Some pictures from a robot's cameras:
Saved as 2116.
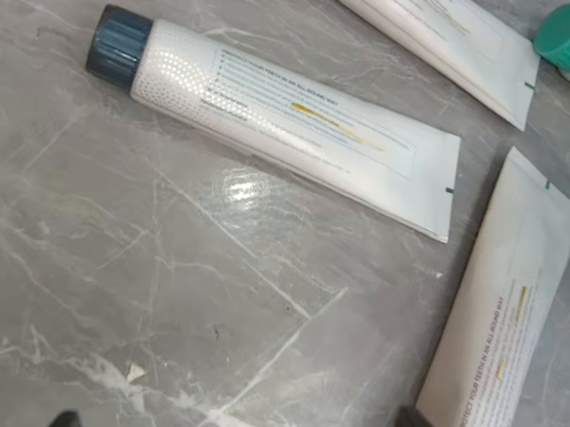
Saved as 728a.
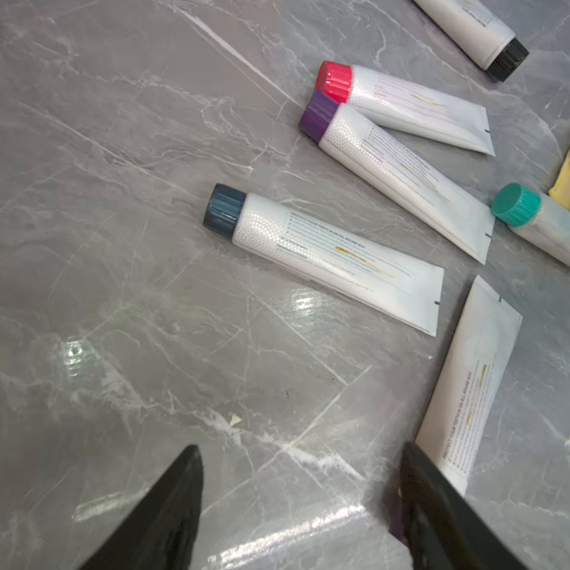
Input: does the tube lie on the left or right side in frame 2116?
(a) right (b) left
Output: (a) right
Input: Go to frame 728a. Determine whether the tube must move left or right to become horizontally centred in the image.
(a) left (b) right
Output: (a) left
